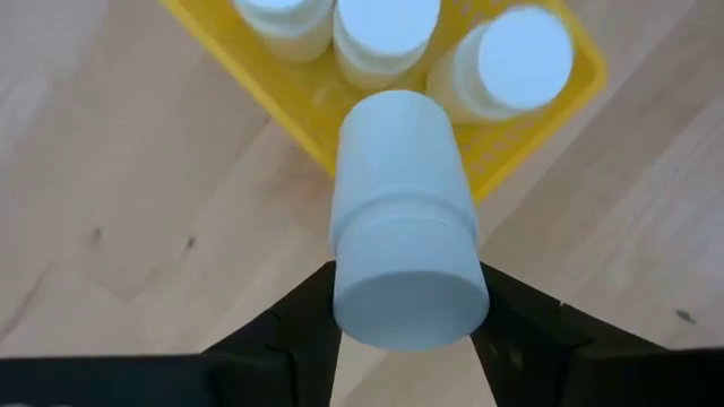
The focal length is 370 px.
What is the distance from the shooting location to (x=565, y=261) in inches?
9.07

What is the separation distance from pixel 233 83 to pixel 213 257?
100 millimetres

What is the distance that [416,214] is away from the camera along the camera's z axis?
8.4cm

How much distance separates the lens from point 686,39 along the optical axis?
0.692 feet

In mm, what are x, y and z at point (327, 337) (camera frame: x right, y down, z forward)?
(-8, 29, 81)

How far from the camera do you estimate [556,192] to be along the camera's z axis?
222mm

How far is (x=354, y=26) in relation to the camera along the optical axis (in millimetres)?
130

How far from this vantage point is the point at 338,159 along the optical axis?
11.3 cm

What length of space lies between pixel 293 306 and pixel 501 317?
0.045 meters

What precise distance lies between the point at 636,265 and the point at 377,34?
22.3 centimetres

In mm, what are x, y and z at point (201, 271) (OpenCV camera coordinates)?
(-96, 38, 216)

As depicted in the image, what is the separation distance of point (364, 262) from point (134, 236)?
0.187 m

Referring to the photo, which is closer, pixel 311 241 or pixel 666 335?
pixel 311 241

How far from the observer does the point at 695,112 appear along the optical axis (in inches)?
8.62

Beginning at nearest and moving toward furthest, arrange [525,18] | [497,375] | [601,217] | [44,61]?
[497,375] → [525,18] → [44,61] → [601,217]

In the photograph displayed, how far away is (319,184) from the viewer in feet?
0.694

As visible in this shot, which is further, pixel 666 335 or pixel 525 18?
pixel 666 335

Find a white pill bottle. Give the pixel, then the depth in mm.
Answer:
[401, 215], 84 mm
